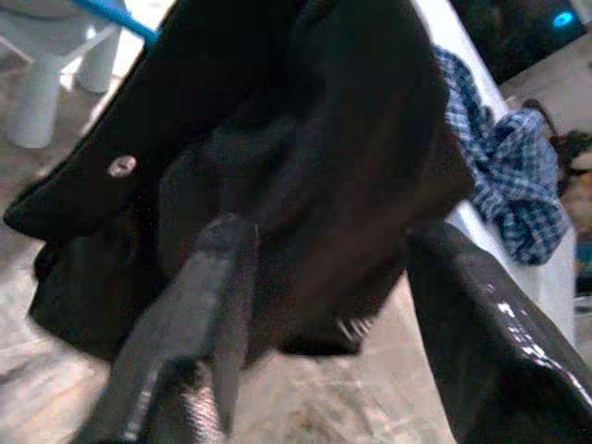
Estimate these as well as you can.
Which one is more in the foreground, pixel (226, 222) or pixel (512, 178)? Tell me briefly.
Pixel (226, 222).

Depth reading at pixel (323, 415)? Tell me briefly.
Pixel (323, 415) sits about 44.8 inches away.

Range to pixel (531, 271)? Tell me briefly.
About 24.3 inches.

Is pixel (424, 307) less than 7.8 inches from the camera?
yes

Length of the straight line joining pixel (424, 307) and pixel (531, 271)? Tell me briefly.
Estimated: 25.5 inches.

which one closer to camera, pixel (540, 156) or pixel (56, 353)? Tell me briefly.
Pixel (540, 156), by the look of it.

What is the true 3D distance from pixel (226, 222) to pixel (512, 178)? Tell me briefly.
About 20.3 inches.

